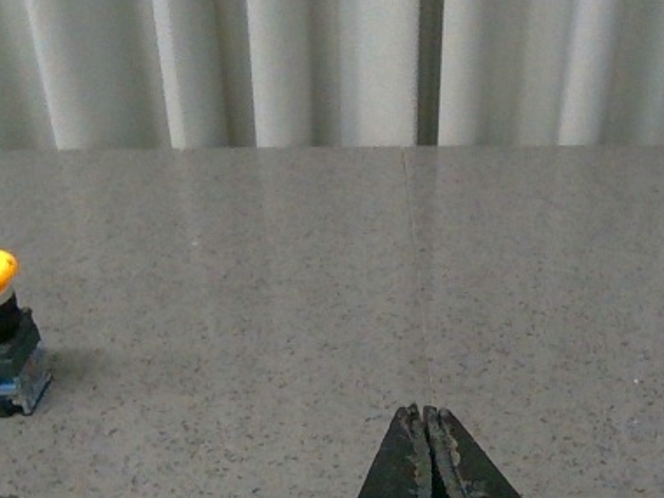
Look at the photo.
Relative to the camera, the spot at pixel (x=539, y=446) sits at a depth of 31.4 cm.
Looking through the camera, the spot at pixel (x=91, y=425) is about 33.4 cm away.
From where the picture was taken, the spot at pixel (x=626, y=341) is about 38.2 cm away.
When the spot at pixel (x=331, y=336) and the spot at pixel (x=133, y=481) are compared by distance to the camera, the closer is the spot at pixel (x=133, y=481).
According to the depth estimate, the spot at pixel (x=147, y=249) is 49.2 cm from the camera.
